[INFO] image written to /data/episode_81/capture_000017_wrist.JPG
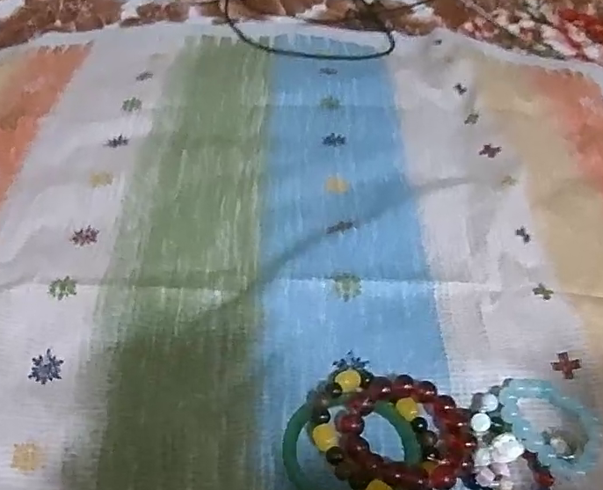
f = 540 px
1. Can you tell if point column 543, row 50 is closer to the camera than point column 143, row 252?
No
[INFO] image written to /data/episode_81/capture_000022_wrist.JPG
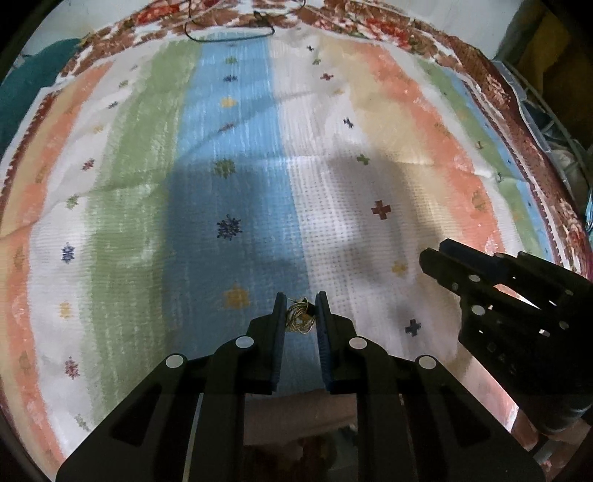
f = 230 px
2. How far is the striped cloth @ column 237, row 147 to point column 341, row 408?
25.6 cm
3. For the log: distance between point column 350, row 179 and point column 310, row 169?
4.1 cm
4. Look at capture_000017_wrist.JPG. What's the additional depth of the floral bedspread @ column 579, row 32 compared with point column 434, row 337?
38.9 cm
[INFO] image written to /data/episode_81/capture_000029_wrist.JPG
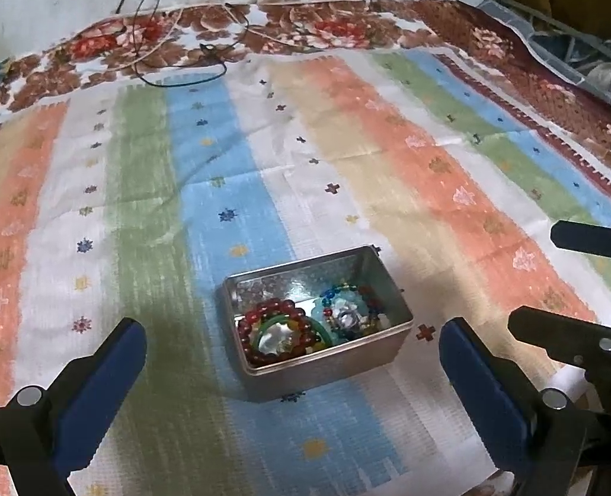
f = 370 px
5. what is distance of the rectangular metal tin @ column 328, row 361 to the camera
27.6 cm
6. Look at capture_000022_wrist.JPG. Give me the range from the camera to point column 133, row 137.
19.5 cm
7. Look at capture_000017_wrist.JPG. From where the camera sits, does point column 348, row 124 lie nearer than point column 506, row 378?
No
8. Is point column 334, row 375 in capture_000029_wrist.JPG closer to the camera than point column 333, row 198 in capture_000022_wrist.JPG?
No
